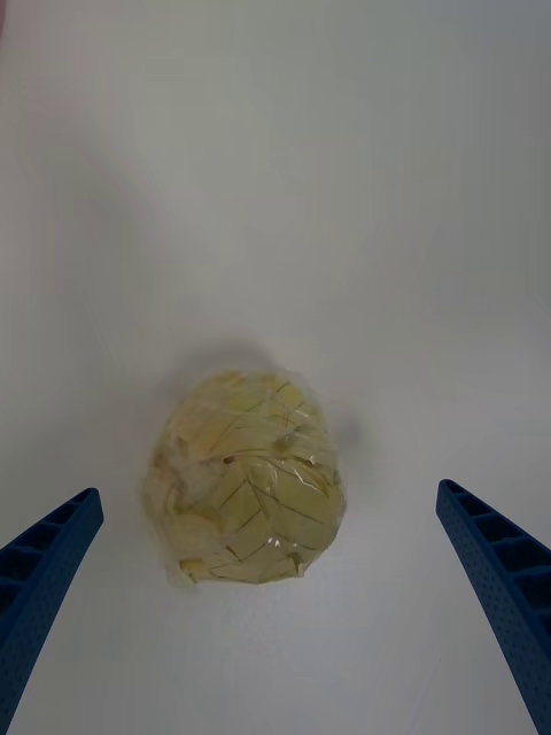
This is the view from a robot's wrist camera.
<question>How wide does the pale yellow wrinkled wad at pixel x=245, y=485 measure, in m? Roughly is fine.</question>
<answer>0.06 m</answer>
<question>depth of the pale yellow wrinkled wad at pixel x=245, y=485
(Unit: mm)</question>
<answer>116 mm</answer>
